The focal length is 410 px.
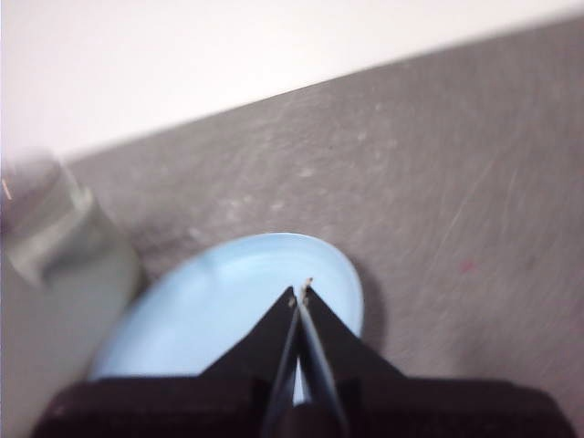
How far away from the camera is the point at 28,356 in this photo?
0.271m

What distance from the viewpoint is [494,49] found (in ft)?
1.883

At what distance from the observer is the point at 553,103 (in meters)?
0.405

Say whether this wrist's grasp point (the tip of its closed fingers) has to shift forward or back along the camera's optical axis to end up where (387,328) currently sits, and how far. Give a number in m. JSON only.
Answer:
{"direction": "forward", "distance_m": 0.130}

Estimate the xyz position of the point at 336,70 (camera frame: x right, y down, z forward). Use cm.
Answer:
(6.6, -26.4, 74.0)

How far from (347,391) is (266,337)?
0.100 ft

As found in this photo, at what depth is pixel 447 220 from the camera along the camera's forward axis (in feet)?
1.065

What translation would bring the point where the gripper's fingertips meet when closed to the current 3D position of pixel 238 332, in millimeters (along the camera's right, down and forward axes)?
(-45, 60, 174)

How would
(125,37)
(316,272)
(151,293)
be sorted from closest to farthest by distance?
(316,272)
(151,293)
(125,37)

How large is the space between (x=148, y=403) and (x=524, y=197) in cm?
32.4

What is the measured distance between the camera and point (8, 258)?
0.858ft

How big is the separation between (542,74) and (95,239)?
48.5 cm

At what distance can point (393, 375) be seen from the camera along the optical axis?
78 mm

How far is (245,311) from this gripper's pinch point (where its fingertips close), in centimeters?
20.0

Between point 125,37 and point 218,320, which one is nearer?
point 218,320

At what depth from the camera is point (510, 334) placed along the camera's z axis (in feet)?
0.757

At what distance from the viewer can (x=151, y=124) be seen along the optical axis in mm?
888

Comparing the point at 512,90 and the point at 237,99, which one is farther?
the point at 237,99

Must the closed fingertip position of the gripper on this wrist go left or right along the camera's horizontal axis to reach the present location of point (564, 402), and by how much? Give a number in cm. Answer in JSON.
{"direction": "right", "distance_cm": 12.5}

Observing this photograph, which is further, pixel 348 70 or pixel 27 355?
pixel 348 70

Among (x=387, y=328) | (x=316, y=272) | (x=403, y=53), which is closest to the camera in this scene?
(x=387, y=328)

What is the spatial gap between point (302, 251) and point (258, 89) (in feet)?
1.768

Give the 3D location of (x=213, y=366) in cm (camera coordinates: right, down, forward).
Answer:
(-1.7, 3.0, 8.3)

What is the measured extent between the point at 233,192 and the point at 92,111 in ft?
1.856

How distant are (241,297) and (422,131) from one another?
0.889ft

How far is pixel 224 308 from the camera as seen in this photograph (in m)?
0.334

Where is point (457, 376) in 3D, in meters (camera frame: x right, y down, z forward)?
(0.085, 0.086, 0.223)
